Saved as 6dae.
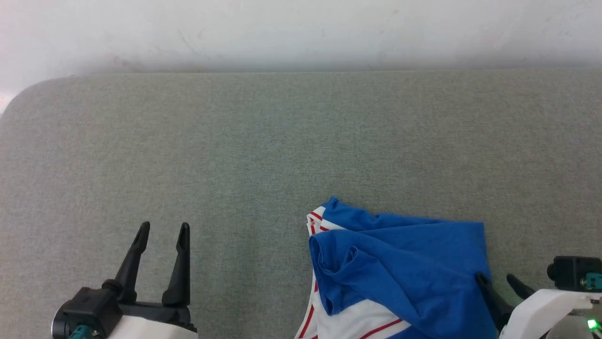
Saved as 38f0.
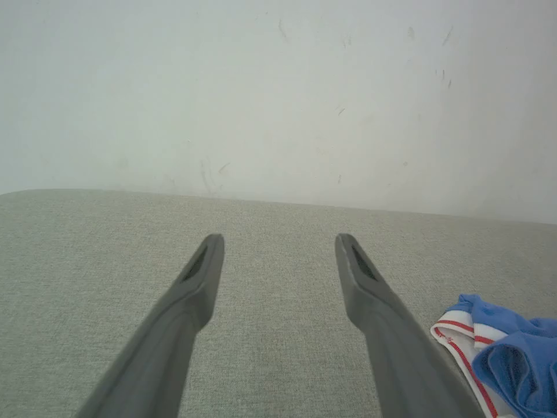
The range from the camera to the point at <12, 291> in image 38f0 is 243 millimeters.
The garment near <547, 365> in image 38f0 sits 184 millimeters from the camera.
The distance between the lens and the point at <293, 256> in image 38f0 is 312 millimeters.
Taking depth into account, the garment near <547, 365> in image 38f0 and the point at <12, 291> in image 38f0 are 414 millimeters apart.
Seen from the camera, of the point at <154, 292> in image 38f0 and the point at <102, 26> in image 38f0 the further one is the point at <102, 26> in image 38f0.
